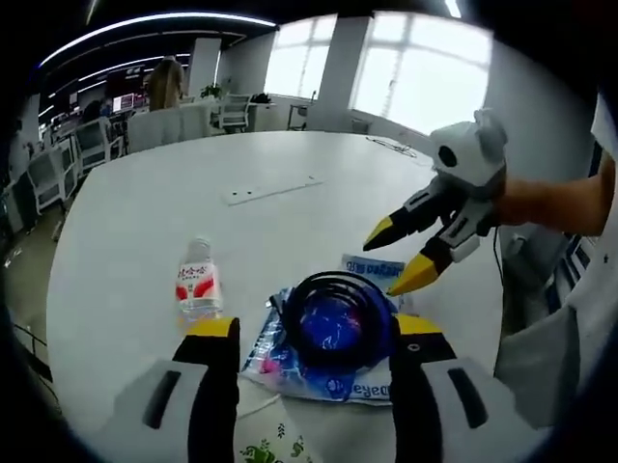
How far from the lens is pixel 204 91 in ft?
7.950

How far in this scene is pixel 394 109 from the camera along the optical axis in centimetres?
214.2

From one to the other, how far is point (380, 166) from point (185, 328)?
0.883 m

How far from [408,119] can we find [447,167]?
2532 mm

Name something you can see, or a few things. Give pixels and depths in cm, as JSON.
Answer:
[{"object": "table", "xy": [145, 222], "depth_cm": 28.9}]

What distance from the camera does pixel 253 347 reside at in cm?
18.5

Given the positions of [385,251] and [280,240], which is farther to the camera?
[385,251]

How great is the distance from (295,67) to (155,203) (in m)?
3.969

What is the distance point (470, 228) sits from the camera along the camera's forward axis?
0.145 meters

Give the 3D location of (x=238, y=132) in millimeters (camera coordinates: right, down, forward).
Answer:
(-1260, -1613, 2951)

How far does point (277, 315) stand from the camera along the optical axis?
222mm

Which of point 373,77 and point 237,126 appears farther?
point 237,126

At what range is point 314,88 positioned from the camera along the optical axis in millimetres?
2874

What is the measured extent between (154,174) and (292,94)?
12.165ft

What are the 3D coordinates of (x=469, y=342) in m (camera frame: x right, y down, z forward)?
(0.246, 0.180, 0.214)

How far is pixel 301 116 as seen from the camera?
9.371ft

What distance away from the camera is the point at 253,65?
3.574 metres

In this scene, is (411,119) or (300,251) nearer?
(300,251)
